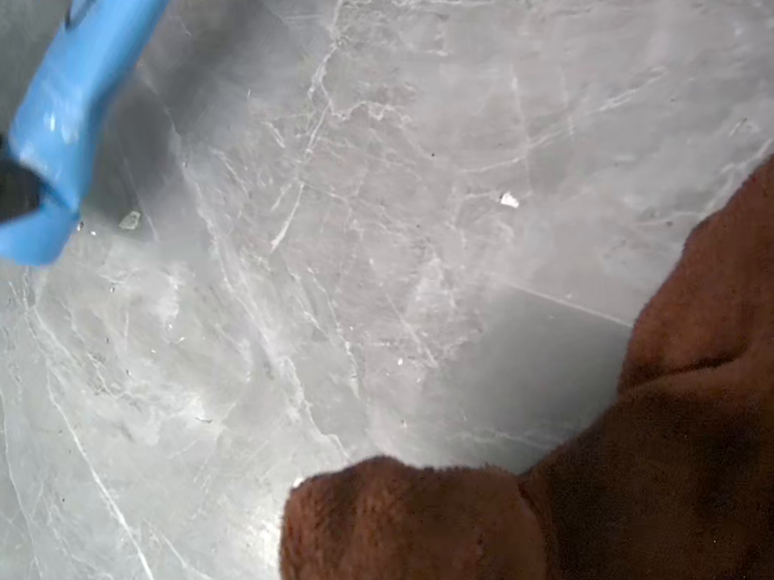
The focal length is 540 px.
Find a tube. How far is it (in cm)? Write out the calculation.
Pixel: (102, 40)
Endpoints: (55, 37), (130, 71)
Span in the image = sqrt((130 - 55)^2 + (71 - 37)^2) = 82 px
Actual span: about 2.8 cm
Distance from the camera = focal length * actual span / span in the image = 540 * 2.8 / 82 = 18.4 cm
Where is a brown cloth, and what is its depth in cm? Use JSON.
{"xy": [763, 501], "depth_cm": 12.3}
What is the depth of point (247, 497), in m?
0.206
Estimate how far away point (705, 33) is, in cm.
15.6
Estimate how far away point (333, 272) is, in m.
0.202
